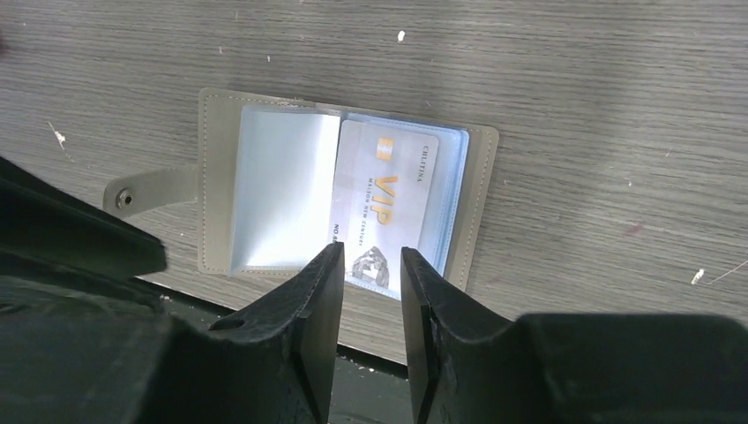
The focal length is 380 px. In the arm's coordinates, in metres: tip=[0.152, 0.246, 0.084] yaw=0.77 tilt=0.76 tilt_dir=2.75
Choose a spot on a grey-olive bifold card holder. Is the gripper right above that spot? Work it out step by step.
Grey-olive bifold card holder: at (265, 189)
Going straight down, the gripper lands at: (407, 226)
Gap right in the image ≈ -0.075 m
Gap up in the image ≈ 0.018 m
Image right, in the arm's axes = (cos(yaw), sin(yaw)) = (cos(0.77), sin(0.77)) = (0.718, 0.696)
Image up, in the arm's axes = (-sin(yaw), cos(yaw)) = (-0.696, 0.718)
Move = gap right * image right + gap up * image up = -0.075 * (0.718, 0.696) + 0.018 * (-0.696, 0.718) = (-0.066, -0.039) m
Goal = tip + move = (0.152, 0.246) + (-0.066, -0.039) = (0.086, 0.207) m
Distance to move = sqrt((-0.066)^2 + (-0.039)^2) = 0.077 m
Lined up (within 0.02 m)? 0.077 >= 0.02, so no
